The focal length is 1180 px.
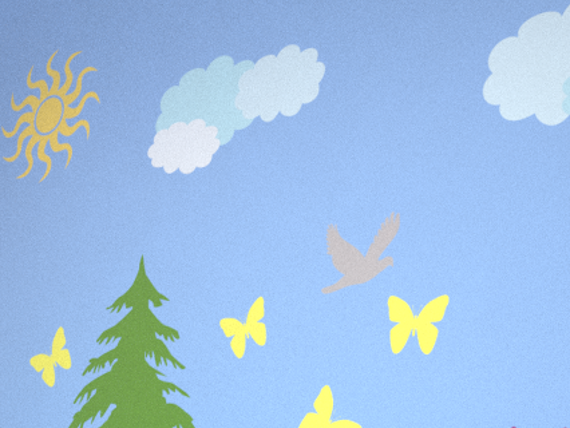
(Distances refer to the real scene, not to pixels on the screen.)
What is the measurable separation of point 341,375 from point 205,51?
2.39ft

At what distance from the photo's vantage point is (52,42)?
2577 mm

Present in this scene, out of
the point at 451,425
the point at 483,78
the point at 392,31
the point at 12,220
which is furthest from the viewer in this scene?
the point at 12,220

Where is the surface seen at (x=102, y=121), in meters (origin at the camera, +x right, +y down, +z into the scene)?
(-0.36, -0.18, 2.39)

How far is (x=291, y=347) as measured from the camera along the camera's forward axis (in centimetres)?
192

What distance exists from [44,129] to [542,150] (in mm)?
1190

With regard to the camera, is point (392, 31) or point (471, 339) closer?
point (471, 339)

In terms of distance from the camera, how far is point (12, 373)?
237 cm

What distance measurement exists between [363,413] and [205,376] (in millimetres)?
349

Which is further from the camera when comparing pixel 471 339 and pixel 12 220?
pixel 12 220

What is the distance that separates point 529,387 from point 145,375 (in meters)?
0.78

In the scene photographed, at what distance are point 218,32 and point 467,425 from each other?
939 mm

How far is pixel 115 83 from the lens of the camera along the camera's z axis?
240 cm

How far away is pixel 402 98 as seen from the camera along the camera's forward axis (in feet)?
6.25

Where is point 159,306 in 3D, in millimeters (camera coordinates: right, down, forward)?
(-225, 169, 2144)

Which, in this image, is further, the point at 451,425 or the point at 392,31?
the point at 392,31

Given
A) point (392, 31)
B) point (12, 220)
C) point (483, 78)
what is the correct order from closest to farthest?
point (483, 78) < point (392, 31) < point (12, 220)

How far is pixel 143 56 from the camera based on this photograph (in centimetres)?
236

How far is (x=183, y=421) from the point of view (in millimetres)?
2027

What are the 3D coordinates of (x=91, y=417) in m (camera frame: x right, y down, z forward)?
(-0.36, 0.38, 2.18)

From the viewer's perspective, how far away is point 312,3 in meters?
2.10

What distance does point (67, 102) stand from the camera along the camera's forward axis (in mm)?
2487

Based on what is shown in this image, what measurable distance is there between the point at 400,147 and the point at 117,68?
760 millimetres
